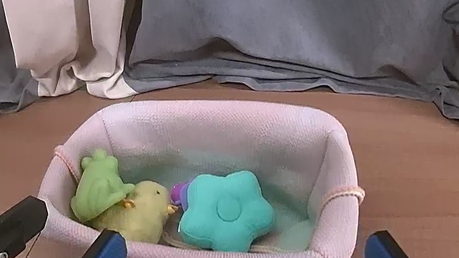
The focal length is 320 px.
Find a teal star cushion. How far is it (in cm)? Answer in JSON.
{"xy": [227, 214], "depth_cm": 24.6}
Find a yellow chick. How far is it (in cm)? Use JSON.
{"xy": [139, 216], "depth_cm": 23.4}
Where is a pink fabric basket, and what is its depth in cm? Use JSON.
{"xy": [299, 149], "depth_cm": 24.6}
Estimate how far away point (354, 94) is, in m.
0.482
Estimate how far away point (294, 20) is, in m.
0.445
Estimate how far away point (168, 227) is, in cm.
27.5
